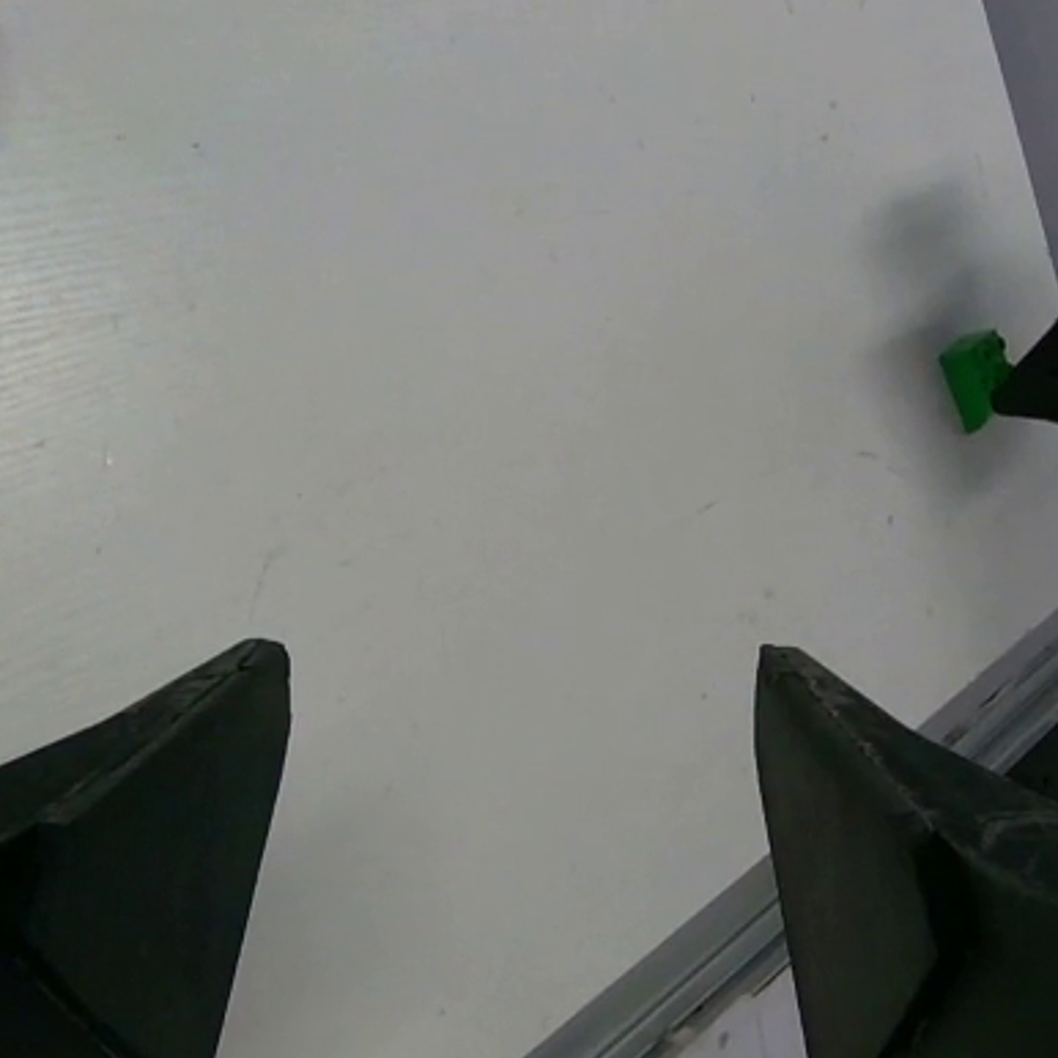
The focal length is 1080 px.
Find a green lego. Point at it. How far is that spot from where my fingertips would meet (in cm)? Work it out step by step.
Where the fingertips would meet: at (516, 669), depth ≈ 14.9 cm
Green lego: at (974, 365), depth ≈ 58.2 cm
Ahead = object depth − fingertip depth = 58.2 − 14.9 = 43.3 cm
Right of the fingertips ≈ 23.3 cm
Down from the fingertips ≈ -11.5 cm
Straight-line distance = √(ahead² + right² + down²) = √(43.3² + 23.3² + (-11.5)²) = 50.5 cm
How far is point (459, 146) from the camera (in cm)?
40.9
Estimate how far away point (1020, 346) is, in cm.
64.1
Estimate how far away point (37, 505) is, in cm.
31.2
